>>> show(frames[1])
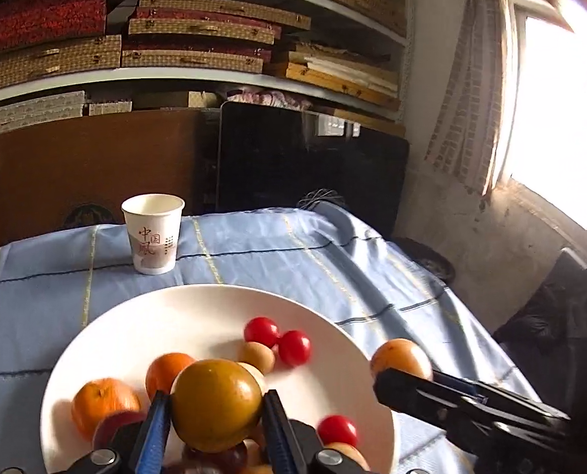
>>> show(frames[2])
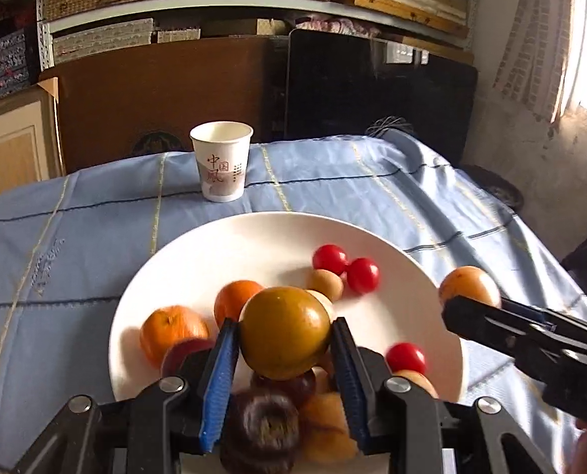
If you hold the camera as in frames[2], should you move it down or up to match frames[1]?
Up.
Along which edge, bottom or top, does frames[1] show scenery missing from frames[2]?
Top.
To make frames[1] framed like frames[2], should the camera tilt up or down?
Down.
